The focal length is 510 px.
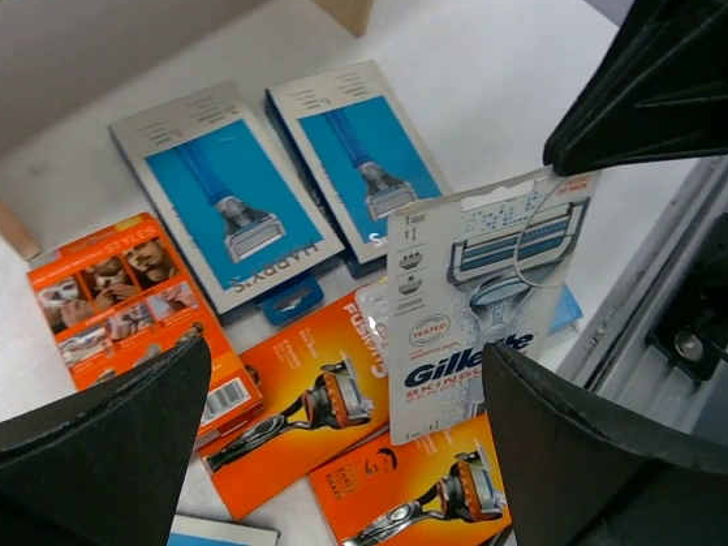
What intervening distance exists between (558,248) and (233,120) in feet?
1.001

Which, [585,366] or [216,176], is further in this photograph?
[585,366]

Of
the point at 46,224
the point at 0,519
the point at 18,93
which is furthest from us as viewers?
the point at 18,93

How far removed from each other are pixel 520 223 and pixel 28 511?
0.671 feet

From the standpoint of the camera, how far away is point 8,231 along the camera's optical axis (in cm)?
35.5

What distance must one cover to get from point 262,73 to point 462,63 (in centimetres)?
22.1

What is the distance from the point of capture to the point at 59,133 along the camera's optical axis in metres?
0.440

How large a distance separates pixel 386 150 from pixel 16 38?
34.9cm

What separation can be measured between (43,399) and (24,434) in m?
0.337

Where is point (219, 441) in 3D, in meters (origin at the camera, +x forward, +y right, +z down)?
(0.350, -0.100, 0.117)

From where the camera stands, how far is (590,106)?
0.683ft

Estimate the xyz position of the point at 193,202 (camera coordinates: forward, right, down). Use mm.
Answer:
(405, -134, -55)

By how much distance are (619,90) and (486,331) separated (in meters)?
0.132

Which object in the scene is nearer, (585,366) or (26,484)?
(26,484)

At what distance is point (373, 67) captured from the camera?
0.496 meters

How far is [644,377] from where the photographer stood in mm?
467

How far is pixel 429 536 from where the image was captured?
0.354 meters

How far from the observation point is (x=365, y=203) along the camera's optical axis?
0.437 meters

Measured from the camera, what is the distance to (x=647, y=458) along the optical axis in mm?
65

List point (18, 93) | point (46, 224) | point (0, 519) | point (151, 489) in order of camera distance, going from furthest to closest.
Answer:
1. point (18, 93)
2. point (46, 224)
3. point (151, 489)
4. point (0, 519)

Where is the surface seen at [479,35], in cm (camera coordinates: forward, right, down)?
(59.2, 13.3, -27.1)

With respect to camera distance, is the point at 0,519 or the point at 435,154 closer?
the point at 0,519

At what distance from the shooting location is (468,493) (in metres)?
0.371
